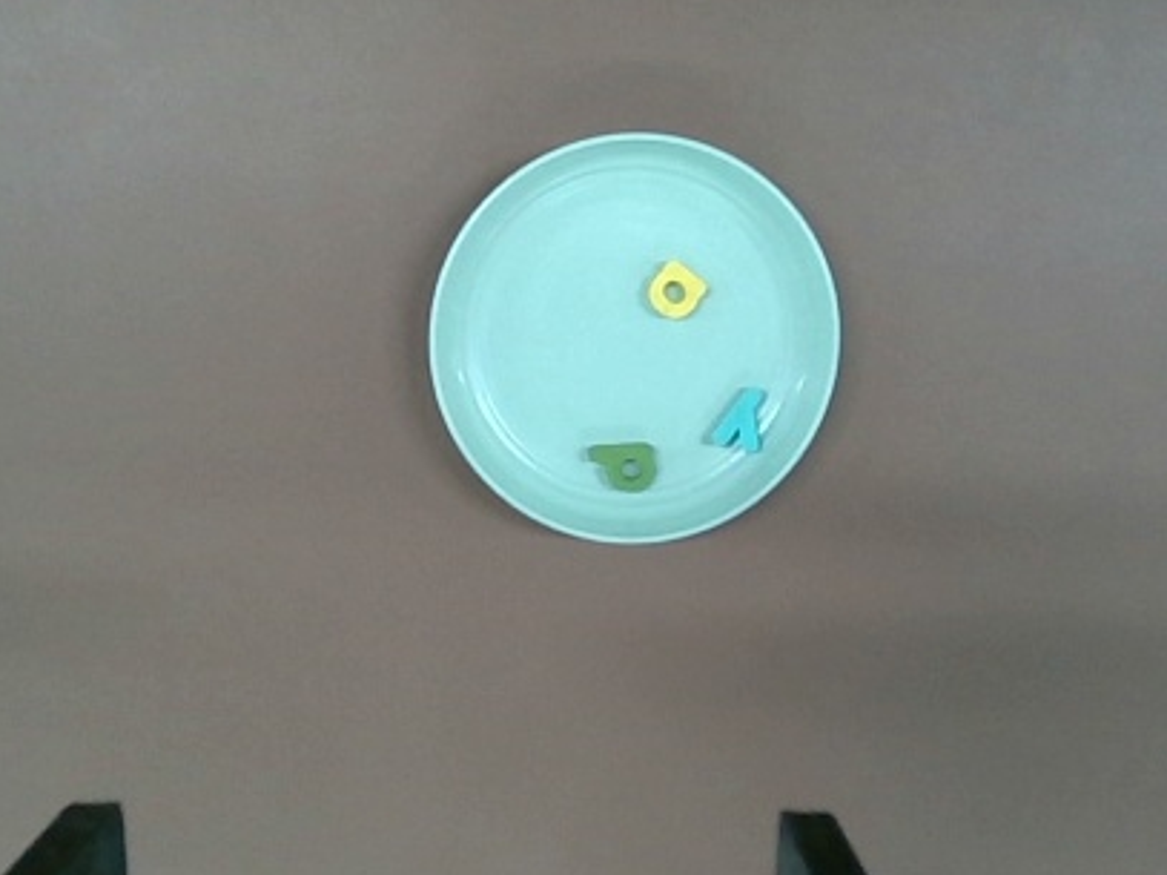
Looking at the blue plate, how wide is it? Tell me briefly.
The real width of the blue plate is roughly 19.8cm.
